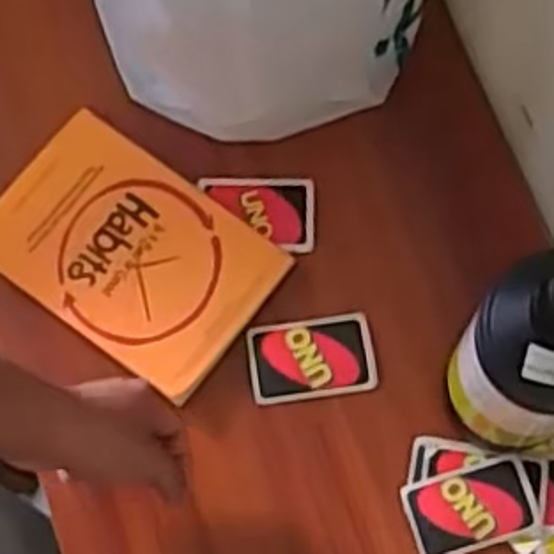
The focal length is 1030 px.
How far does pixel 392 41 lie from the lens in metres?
0.778

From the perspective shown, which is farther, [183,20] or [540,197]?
[540,197]

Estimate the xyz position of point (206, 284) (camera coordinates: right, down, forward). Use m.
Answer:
(-0.050, 0.006, 0.744)

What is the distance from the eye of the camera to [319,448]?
0.715m

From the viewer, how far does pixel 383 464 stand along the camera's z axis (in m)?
0.708

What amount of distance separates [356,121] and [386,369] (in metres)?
0.194

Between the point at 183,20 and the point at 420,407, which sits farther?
the point at 420,407

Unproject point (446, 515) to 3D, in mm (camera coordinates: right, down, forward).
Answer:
(117, 164, 691)

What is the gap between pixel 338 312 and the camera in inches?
29.42

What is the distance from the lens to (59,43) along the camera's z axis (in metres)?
0.799

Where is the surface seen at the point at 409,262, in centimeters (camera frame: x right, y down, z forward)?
(9.9, -1.0, 76.9)

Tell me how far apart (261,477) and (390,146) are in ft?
0.894

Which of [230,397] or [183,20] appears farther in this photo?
[230,397]

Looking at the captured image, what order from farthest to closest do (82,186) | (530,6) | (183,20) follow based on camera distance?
(82,186)
(530,6)
(183,20)

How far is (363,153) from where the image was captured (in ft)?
2.606

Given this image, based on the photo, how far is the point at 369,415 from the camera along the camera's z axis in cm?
72.4

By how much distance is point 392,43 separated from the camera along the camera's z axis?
2.555 ft

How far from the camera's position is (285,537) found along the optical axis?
2.243ft

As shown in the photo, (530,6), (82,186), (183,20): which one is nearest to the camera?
(183,20)

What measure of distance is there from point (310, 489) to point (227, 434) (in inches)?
2.81

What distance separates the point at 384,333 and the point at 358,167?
0.433ft

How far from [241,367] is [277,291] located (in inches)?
2.41

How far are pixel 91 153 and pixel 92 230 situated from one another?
2.45 inches
